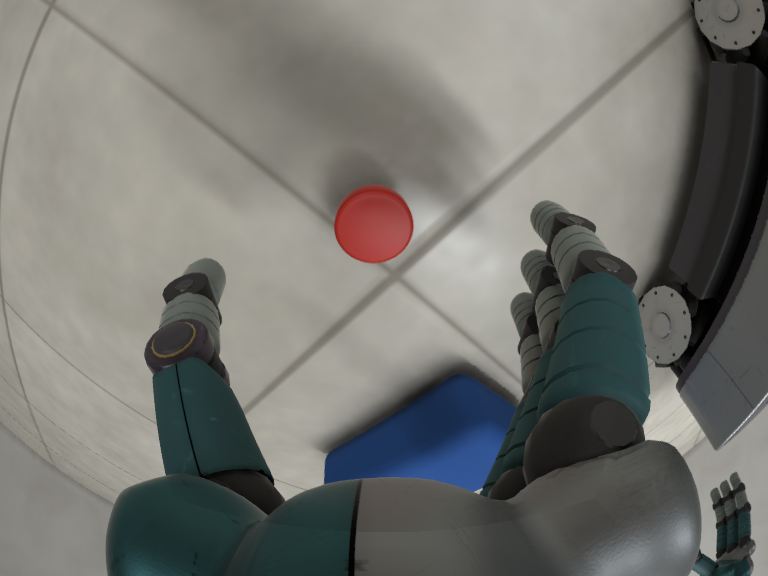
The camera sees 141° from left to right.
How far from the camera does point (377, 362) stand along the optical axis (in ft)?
1.367

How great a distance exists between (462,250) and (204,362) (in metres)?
0.282

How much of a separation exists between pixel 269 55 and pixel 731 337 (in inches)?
23.38

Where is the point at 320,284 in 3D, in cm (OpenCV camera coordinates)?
(-7.1, -0.4, 34.4)

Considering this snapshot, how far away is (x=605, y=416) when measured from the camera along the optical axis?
4.9cm

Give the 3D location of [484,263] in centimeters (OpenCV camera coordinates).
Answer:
(11.5, -2.8, 34.3)

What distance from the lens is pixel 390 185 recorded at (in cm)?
28.9

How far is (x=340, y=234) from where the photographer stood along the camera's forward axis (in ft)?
0.846

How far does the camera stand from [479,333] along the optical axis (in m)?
0.401

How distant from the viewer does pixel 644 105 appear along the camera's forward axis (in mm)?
235

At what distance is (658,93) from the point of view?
0.223 metres

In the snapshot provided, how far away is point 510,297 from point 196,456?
372 millimetres

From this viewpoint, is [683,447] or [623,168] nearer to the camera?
[623,168]

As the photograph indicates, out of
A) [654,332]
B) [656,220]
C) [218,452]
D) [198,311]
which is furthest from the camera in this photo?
[654,332]

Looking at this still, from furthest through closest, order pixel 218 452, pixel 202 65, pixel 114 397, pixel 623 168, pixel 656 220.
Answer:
pixel 114 397 → pixel 656 220 → pixel 623 168 → pixel 202 65 → pixel 218 452

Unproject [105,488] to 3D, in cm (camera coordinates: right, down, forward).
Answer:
(-146.8, 105.7, 91.4)

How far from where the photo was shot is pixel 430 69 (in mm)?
229

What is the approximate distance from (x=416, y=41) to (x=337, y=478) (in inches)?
23.65

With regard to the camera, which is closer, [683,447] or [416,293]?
[416,293]

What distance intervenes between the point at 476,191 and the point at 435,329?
18.0 centimetres

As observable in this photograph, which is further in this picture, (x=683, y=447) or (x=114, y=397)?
(x=683, y=447)

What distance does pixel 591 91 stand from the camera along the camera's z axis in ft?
0.768

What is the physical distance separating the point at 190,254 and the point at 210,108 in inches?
6.49
